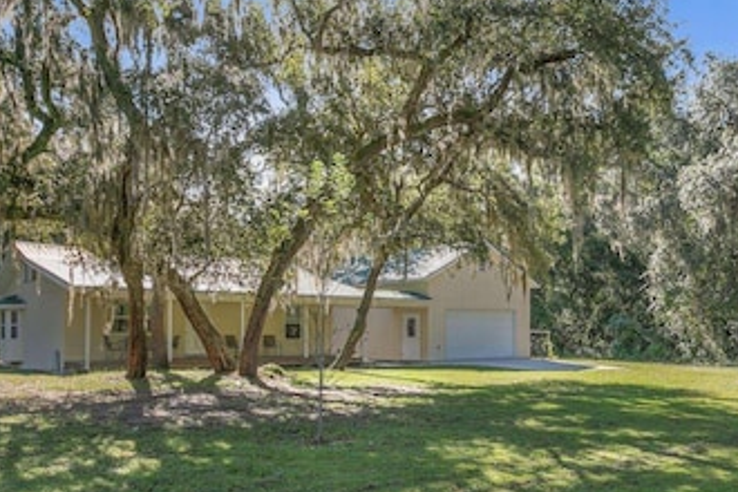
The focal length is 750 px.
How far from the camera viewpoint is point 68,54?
11.8m

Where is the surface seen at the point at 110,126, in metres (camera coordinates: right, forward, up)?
(-3.47, 10.82, 1.59)

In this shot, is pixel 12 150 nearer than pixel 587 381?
Yes

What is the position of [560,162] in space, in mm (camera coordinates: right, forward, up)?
(3004, 11666, 1295)

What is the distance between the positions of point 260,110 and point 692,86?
1589 centimetres

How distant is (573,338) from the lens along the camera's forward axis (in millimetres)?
28618

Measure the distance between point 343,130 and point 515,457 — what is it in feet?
21.2

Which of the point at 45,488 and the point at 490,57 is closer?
the point at 45,488

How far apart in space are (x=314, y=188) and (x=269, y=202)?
286 cm

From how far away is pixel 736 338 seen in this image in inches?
908

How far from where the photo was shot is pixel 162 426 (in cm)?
856

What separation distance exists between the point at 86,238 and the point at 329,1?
503 centimetres

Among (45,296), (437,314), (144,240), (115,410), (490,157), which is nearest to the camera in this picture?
(115,410)

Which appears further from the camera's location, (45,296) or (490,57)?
(45,296)

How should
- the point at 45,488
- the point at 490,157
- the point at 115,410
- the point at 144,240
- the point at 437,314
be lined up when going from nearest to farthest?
1. the point at 45,488
2. the point at 115,410
3. the point at 144,240
4. the point at 490,157
5. the point at 437,314

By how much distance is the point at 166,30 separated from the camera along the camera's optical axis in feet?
36.8

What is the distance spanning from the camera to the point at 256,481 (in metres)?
5.71

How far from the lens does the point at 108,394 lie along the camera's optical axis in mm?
11558

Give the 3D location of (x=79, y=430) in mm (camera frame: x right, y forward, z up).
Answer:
(-3101, 8264, -2010)

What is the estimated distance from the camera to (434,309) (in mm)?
22903

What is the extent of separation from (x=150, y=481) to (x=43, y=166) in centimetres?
783

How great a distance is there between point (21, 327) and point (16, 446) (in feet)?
44.9

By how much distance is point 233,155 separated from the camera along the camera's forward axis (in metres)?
10.9
